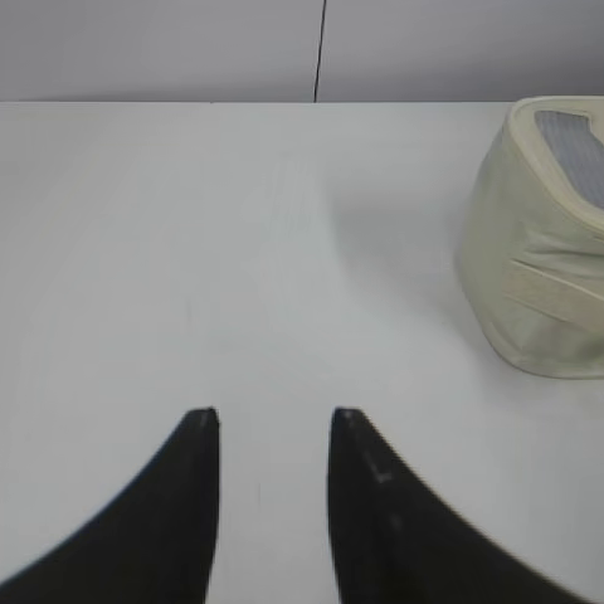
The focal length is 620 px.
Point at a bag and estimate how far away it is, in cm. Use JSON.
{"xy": [560, 252], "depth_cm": 34.8}
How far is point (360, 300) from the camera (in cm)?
46.4
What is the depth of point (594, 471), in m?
0.37
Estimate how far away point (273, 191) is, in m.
0.55
